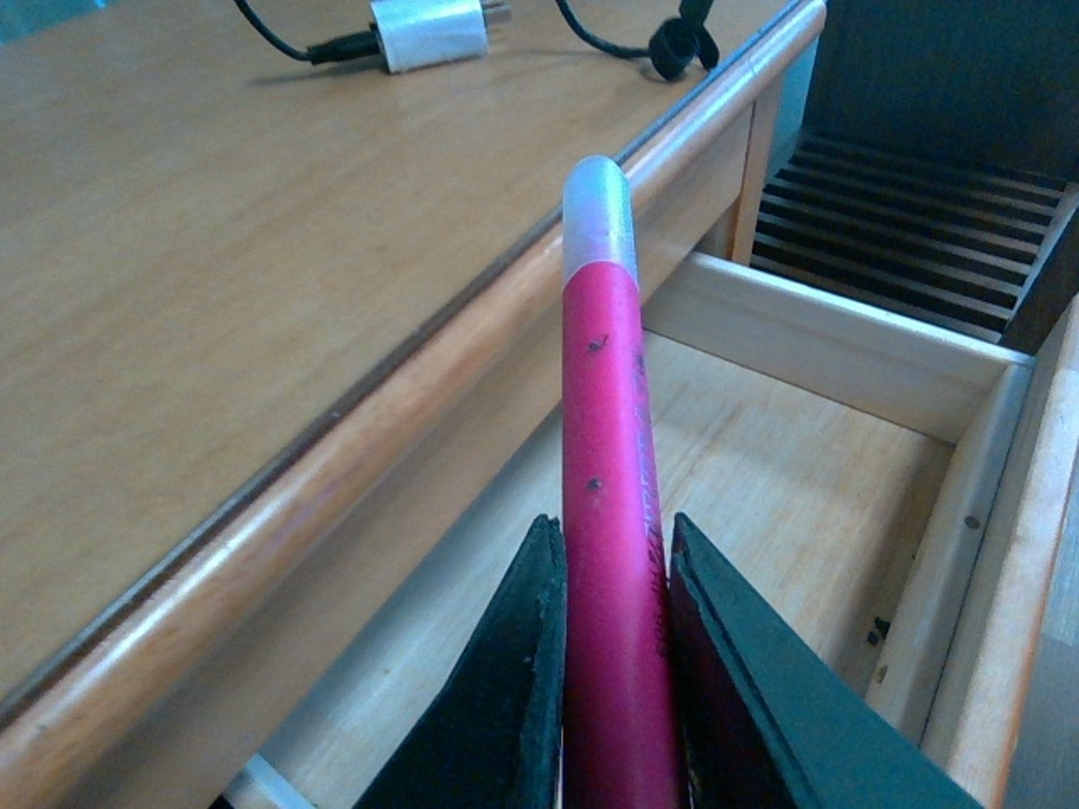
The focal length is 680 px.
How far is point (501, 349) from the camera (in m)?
0.20
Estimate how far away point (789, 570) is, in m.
0.34
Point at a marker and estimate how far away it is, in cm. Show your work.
Pixel: (606, 508)
Endpoints: (562, 484), (657, 481)
Size in the image = √((657 - 562)² + (484 - 481)²) = 95 px
Real size ≈ 1.4 cm
Depth = focal length · real size / size in the image = 680 · 1.4 / 95 = 10.0 cm
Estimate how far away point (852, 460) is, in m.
0.38
